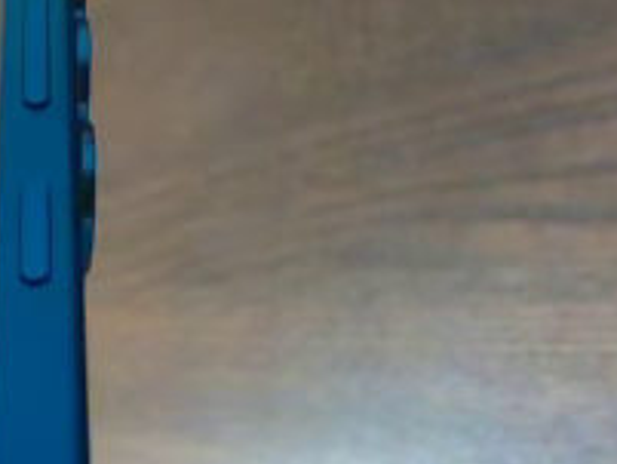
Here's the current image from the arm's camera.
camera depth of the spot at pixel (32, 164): 11.0 cm
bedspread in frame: no
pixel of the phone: (38, 330)
